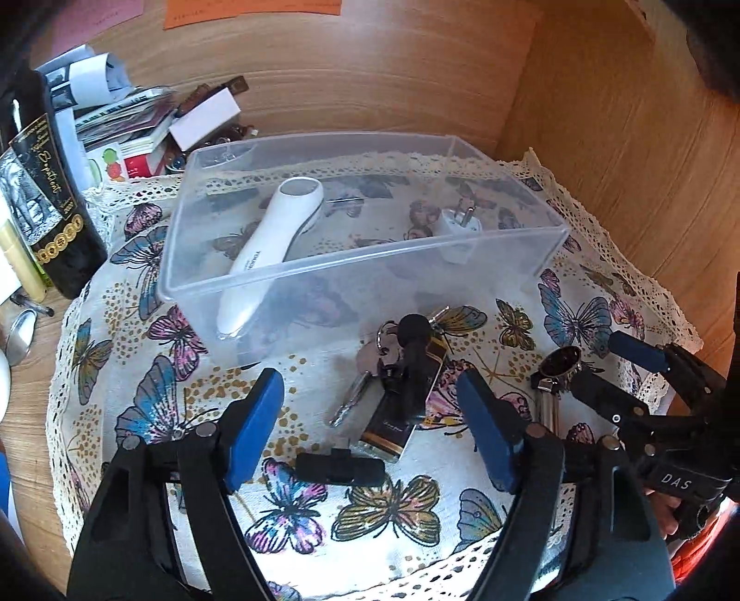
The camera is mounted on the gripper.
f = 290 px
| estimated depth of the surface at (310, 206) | 20 cm. |
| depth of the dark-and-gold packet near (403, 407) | 14 cm. |
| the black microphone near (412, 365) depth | 14 cm. |
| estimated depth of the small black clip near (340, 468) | 12 cm. |
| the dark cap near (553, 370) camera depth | 16 cm. |
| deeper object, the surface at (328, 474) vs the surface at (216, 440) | The surface at (328, 474). |
